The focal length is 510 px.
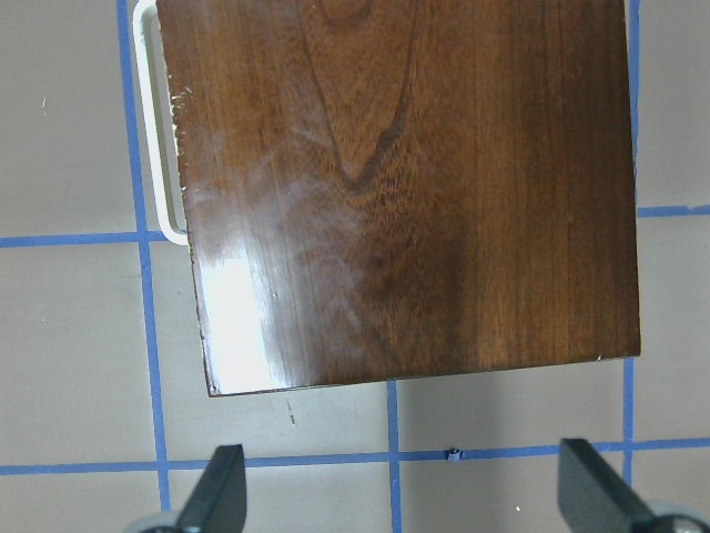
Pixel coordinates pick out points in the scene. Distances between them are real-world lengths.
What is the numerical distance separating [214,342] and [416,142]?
16.5cm

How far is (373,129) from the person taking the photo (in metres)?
0.29

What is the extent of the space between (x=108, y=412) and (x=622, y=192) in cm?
50.9

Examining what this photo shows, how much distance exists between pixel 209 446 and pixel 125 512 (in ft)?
0.38

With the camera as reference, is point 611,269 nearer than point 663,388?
Yes

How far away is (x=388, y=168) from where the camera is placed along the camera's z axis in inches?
11.50

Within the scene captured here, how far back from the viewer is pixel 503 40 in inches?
11.20

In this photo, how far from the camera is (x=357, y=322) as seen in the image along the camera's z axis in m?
0.30

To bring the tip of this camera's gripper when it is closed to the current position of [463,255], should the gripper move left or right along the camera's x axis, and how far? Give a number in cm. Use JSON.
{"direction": "right", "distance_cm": 4.8}

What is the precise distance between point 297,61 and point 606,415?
18.13 inches

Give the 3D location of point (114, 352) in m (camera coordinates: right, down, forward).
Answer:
(-0.247, 0.085, 0.523)

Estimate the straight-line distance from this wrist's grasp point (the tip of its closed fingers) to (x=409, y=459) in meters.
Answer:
0.40

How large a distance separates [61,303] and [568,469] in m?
0.52

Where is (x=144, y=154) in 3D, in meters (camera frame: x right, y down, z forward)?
(-0.208, -0.111, 0.502)

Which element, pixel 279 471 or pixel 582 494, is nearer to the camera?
pixel 582 494

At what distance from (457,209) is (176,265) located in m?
0.33

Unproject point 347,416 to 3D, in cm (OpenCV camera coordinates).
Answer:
(-1.1, 15.2, 52.8)

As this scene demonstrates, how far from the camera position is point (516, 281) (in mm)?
299

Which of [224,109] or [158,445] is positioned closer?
[224,109]

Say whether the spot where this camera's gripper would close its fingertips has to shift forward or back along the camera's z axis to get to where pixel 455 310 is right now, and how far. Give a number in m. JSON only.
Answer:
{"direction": "forward", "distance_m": 0.140}

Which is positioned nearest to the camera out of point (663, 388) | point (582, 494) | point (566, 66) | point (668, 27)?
point (582, 494)

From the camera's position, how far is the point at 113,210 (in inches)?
20.01

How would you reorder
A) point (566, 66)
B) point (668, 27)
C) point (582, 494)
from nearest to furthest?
point (582, 494) → point (566, 66) → point (668, 27)

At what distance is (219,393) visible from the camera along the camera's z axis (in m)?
0.31

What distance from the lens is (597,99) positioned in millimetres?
288

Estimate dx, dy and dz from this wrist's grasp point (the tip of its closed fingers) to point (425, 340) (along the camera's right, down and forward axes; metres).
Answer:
(0.027, -0.015, 0.142)

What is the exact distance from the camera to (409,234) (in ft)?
0.97
